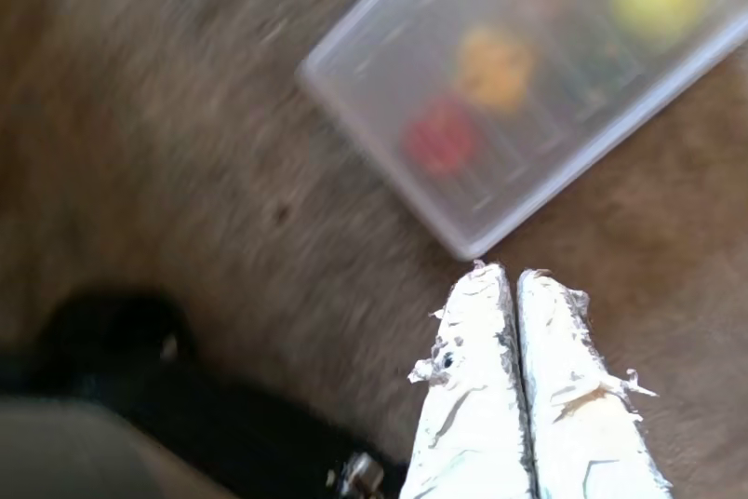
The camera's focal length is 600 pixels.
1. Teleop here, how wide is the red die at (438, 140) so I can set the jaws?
about 52 millimetres
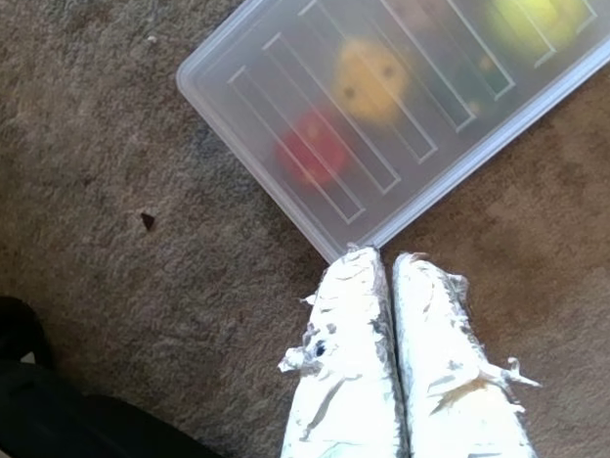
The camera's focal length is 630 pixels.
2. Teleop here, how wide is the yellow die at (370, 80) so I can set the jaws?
about 50 millimetres
